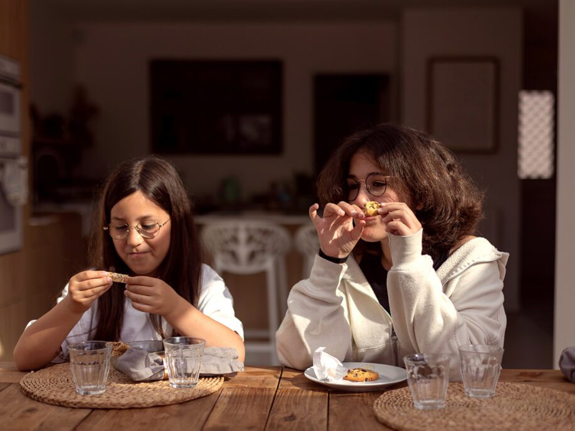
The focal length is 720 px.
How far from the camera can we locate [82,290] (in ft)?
4.87

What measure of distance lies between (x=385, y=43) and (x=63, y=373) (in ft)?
19.6

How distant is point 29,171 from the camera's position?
5.27 metres

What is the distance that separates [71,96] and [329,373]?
6.16 m

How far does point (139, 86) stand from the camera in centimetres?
710

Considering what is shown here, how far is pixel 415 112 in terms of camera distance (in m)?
6.37

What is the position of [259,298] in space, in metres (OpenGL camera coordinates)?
(-0.20, -0.57, -4.92)

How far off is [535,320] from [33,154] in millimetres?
4490

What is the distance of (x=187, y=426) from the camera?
3.90 feet

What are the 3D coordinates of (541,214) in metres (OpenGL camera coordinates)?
(2.93, 0.01, -8.25)

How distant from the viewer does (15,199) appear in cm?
384

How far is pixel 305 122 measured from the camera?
7.11 meters

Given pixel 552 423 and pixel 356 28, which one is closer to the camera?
pixel 552 423

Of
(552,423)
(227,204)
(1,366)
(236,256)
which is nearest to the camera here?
(552,423)

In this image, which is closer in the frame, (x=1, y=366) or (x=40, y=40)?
(x=1, y=366)

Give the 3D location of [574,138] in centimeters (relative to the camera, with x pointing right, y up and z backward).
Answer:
(99, 27, -248)

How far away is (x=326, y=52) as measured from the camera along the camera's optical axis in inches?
276

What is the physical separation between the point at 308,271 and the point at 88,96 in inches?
142

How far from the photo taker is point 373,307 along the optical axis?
5.67 feet

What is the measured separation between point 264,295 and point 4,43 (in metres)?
2.28

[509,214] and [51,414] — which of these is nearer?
[51,414]

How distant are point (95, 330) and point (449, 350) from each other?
89cm

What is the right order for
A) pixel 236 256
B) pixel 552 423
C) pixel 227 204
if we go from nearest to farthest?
pixel 552 423
pixel 236 256
pixel 227 204
